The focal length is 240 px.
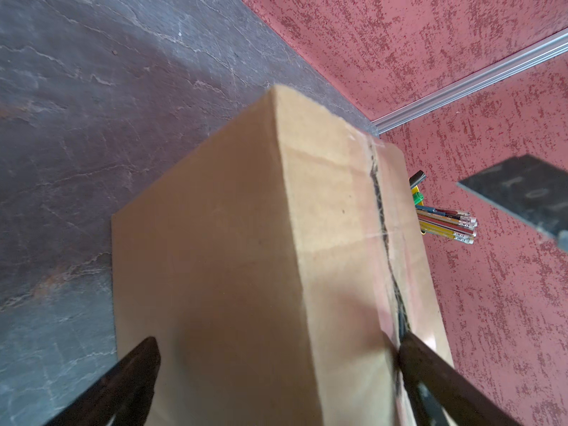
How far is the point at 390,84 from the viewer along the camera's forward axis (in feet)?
2.009

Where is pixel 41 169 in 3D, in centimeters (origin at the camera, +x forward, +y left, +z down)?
(14.6, 15.2, -2.5)

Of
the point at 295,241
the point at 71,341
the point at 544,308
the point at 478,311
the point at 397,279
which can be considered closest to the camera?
the point at 295,241

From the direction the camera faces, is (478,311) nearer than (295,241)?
No

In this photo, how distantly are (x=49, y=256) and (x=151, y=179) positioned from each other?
8.1cm

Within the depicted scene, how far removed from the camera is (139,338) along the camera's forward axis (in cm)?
13.2

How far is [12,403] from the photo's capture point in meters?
0.120

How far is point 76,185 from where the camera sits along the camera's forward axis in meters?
0.157

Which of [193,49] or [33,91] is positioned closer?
[33,91]

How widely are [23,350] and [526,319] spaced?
0.827 meters

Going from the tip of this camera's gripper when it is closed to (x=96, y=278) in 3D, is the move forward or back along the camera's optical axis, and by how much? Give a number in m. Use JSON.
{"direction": "forward", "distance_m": 0.062}

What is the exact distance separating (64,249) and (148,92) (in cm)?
13.8

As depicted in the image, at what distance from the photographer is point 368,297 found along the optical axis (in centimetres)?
7.9

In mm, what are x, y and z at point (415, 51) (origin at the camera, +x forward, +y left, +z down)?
(518, -281, -324)

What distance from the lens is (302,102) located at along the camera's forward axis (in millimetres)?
74

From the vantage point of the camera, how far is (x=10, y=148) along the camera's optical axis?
0.450ft

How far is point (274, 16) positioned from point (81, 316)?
1.528 feet

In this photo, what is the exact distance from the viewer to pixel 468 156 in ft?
2.115

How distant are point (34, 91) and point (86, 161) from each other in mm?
48

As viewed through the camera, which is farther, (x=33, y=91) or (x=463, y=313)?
(x=463, y=313)

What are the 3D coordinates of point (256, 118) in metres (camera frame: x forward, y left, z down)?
(0.070, 0.008, -0.026)

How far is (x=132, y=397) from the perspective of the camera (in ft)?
0.259

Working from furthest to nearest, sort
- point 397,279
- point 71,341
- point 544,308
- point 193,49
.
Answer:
point 544,308 > point 193,49 > point 71,341 > point 397,279

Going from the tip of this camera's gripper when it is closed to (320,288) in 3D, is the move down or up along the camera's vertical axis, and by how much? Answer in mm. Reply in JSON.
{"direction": "up", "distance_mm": 32}

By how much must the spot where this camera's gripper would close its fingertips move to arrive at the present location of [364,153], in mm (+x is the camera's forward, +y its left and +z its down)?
(9, -37, -74)

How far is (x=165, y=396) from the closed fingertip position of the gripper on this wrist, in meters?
0.061

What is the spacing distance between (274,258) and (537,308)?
0.765 meters
